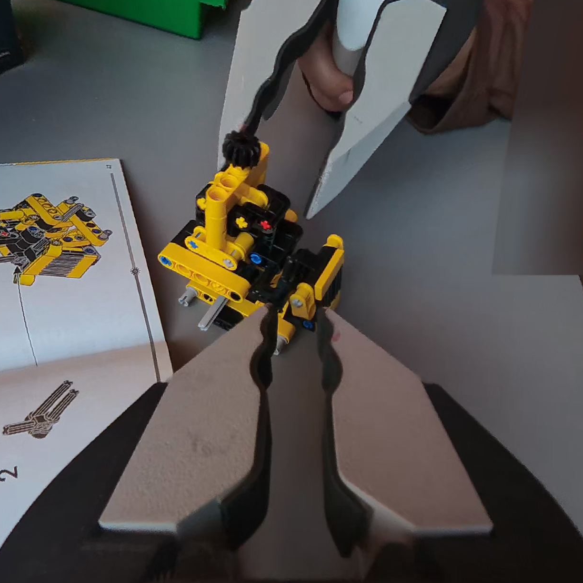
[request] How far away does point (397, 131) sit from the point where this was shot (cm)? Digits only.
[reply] 30.4
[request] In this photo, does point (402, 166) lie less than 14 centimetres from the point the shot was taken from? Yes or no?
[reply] no
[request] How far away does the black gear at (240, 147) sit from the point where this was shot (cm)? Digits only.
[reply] 14.0
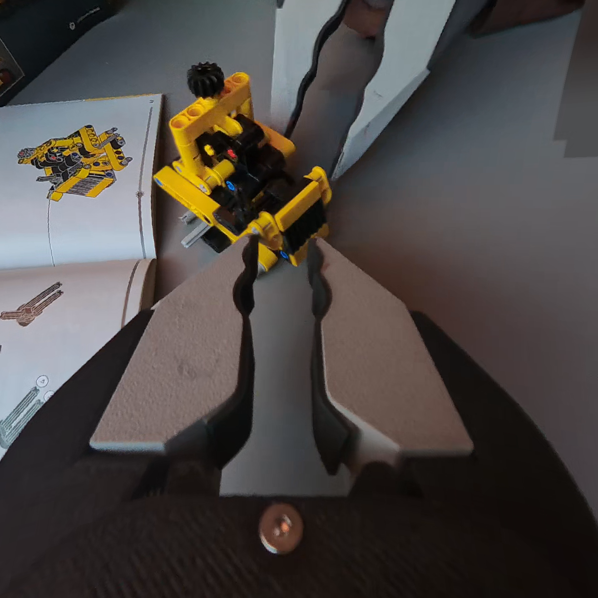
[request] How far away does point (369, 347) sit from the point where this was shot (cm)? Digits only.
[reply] 8.5
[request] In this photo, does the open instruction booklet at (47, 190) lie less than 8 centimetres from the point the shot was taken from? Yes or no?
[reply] no
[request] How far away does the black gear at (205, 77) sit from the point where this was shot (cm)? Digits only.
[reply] 12.2
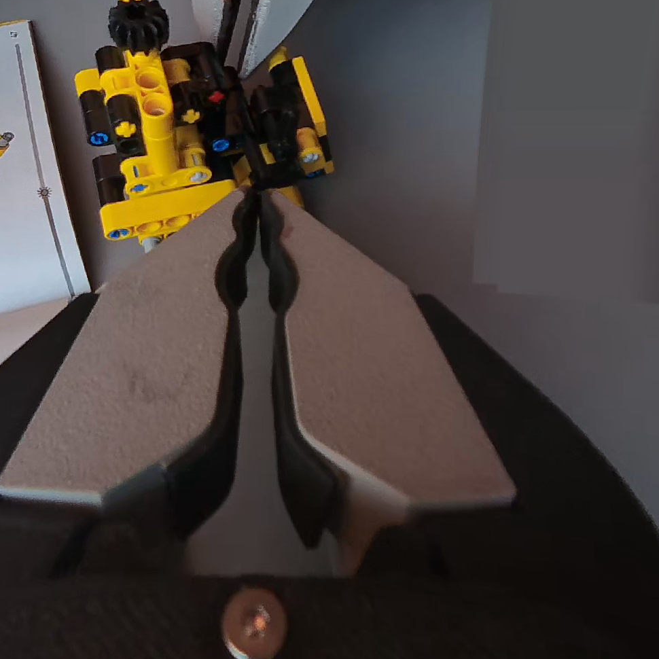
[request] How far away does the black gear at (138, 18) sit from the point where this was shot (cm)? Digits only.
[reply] 10.9
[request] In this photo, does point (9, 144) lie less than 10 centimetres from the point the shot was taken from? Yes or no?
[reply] no
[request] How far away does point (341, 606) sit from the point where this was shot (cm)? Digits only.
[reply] 5.6
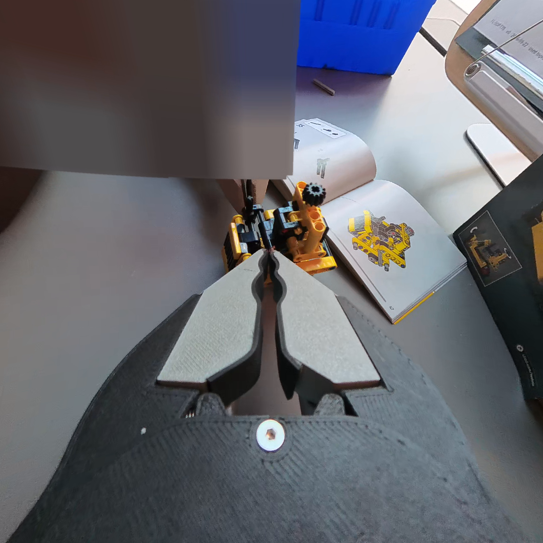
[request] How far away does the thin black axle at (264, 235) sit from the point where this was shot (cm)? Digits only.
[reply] 15.5
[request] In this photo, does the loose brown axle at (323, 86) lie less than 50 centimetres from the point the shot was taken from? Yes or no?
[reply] yes
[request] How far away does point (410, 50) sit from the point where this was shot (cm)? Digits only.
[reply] 42.1
